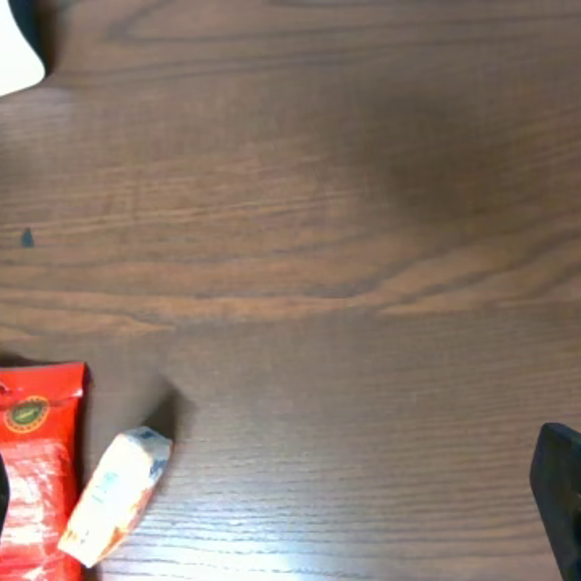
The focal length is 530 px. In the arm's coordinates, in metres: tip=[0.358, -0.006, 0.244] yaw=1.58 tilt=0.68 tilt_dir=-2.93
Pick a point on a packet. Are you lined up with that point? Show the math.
Packet: pixel (5, 405)
Where the gripper would land, going straight down: (319, 434)
Error right in the picture: about -0.206 m
Error up in the picture: about 0.016 m
Picture right, in the arm's axes = (cos(yaw), sin(yaw)) = (cos(1.58), sin(1.58)) = (-0.009, 1.000)
Picture up, in the arm's axes = (-sin(yaw), cos(yaw)) = (-1.000, -0.009)
Move = error right * picture right + error up * picture up = -0.206 * (-0.009, 1.000) + 0.016 * (-1.000, -0.009) = (-0.014, -0.206) m
Goal = tip + move = (0.358, -0.006) + (-0.014, -0.206) = (0.344, -0.212) m
Distance to move = sqrt((-0.014)^2 + (-0.206)^2) = 0.206 m
Lined up (within 0.02 m)? 0.206 >= 0.02, so no
